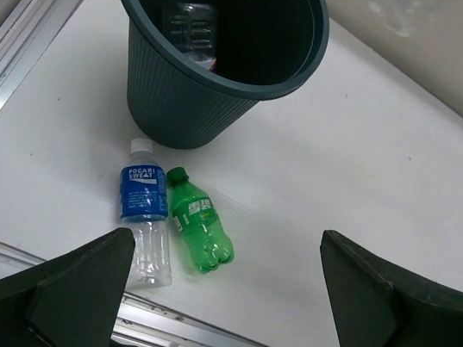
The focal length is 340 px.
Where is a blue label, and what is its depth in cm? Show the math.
Pixel: (143, 193)
Endpoints: (143, 165), (144, 214)
Apparent size = √((144 − 143)² + (214 − 165)²) = 49 px
Real size ≈ 6.7 cm
Depth = focal length × real size ÷ apparent size = 340 × 6.7 ÷ 49 = 46.5 cm
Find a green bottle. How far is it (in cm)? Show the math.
Pixel: (193, 212)
Endpoints: (172, 169), (218, 265)
Apparent size = √((218 − 172)² + (265 − 169)²) = 106 px
Real size ≈ 15.8 cm
Depth = focal length × real size ÷ apparent size = 340 × 15.8 ÷ 106 = 50.7 cm
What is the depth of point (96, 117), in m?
0.503
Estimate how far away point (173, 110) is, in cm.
40.5
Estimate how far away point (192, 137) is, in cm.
48.2
